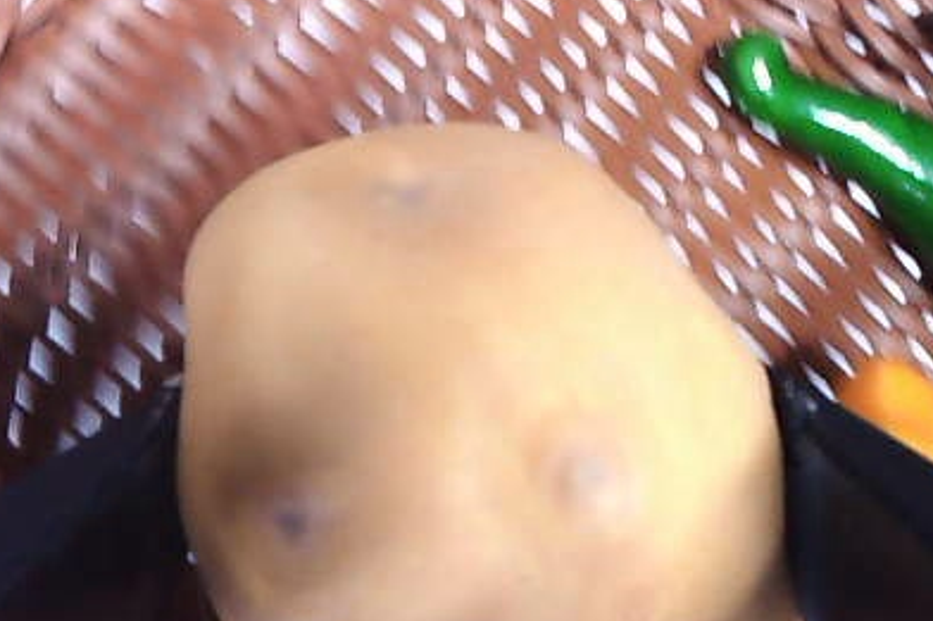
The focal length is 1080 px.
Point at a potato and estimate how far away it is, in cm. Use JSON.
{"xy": [481, 458], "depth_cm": 9.3}
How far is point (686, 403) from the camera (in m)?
0.102
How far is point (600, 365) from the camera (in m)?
0.099
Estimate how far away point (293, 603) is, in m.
0.092
